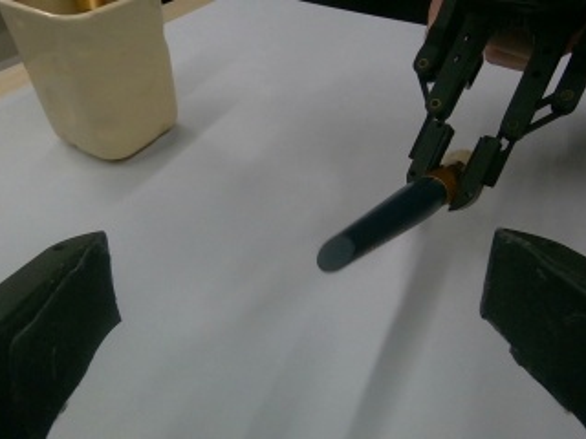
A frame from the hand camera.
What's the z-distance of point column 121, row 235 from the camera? 9.7 inches
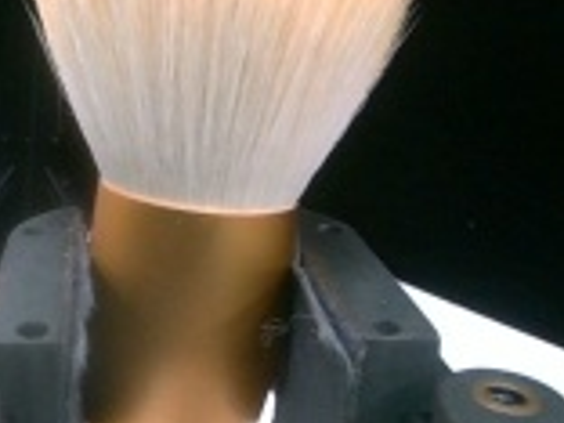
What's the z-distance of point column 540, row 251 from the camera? 38.1 inches
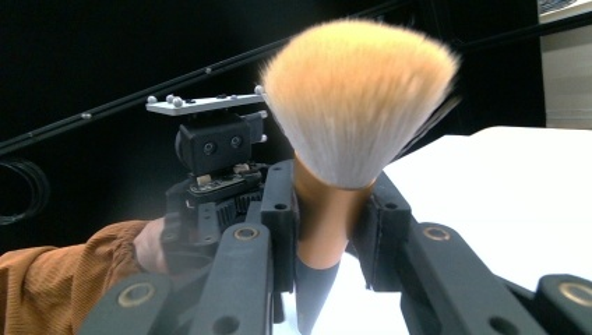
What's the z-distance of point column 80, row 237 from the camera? 40.6 inches
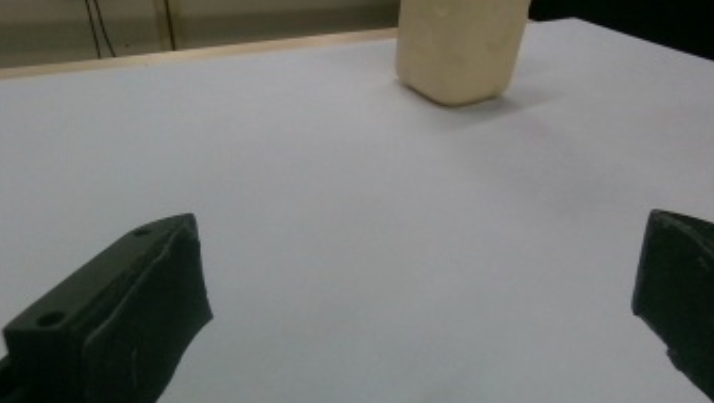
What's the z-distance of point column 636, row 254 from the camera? 9.3 inches
